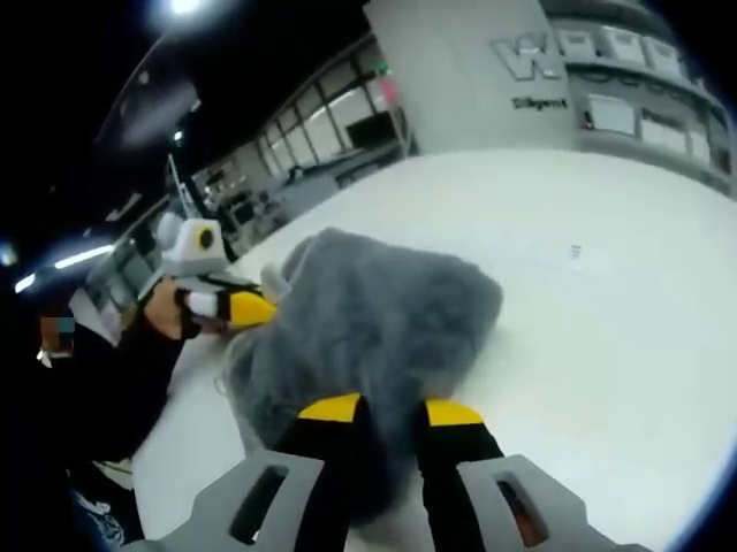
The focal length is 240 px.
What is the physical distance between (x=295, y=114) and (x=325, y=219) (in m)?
4.916

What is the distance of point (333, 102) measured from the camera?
323.3cm

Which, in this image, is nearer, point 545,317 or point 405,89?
point 545,317

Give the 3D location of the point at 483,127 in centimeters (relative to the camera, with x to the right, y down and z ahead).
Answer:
(98.4, -158.9, 188.1)

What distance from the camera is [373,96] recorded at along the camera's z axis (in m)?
2.816

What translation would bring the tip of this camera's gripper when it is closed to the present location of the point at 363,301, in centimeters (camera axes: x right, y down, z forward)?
(-2.3, -4.7, 1.6)

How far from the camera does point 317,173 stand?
2.146 metres

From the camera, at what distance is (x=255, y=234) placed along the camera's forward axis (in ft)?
13.007

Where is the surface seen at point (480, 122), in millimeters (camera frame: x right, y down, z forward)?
(956, -1627, 1855)

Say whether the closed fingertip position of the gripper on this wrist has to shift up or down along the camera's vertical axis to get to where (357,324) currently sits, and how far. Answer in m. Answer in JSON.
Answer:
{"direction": "up", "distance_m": 0.035}

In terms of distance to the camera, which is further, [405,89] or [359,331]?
[405,89]

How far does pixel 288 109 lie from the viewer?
3790mm

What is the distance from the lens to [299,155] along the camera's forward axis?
4550 mm

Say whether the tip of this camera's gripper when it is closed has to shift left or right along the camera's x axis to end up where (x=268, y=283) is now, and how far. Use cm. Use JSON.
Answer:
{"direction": "left", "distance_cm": 11.6}

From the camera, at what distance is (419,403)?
100mm

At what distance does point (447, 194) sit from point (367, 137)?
346.3cm

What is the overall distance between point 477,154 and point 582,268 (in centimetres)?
66.0

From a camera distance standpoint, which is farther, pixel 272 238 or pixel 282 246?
pixel 272 238

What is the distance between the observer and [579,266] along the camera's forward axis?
185 millimetres

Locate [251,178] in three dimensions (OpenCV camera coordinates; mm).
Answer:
(-2827, -2354, 4331)

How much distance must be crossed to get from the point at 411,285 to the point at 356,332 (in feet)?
0.136

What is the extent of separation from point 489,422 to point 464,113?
2.633m

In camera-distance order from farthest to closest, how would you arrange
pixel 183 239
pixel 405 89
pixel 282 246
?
pixel 405 89 > pixel 282 246 > pixel 183 239

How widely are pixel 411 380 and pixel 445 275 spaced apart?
0.215ft

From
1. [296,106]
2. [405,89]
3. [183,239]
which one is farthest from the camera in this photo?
[296,106]

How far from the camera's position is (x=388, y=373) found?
111 mm

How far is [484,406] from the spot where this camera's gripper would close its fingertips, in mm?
56
